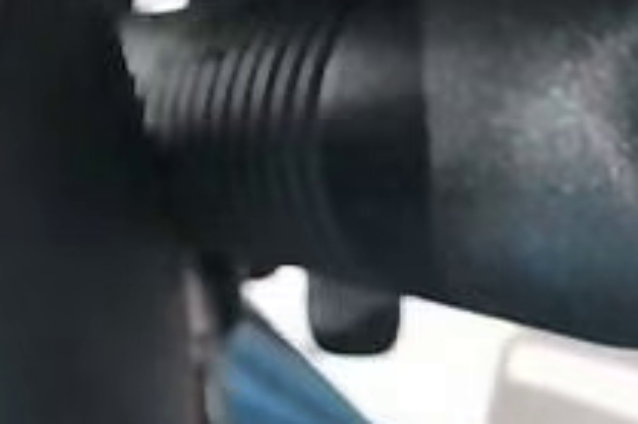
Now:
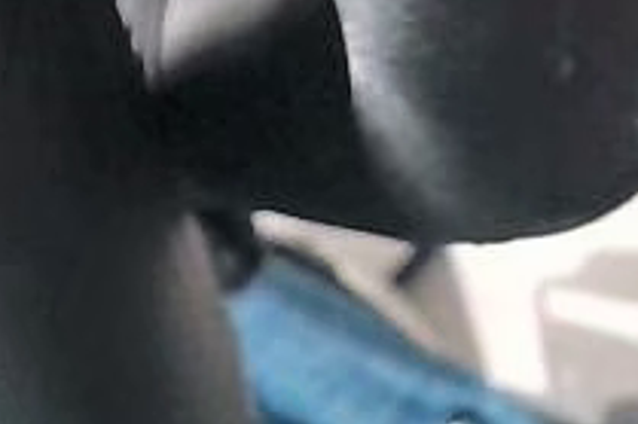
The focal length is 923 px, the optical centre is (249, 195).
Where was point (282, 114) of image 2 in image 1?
moved
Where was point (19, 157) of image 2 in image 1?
on the gripper
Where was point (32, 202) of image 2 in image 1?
on the gripper
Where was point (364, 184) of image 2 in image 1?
on the gripper
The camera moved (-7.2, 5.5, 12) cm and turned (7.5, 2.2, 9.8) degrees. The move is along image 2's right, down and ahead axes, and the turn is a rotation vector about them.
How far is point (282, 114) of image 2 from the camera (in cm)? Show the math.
Match in image 1: it moved, so can't triangulate
Depth ~ 7.4 cm
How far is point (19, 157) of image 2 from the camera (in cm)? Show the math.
Match in image 1: it moves with the camera, so can't triangulate
Depth ~ 6.2 cm
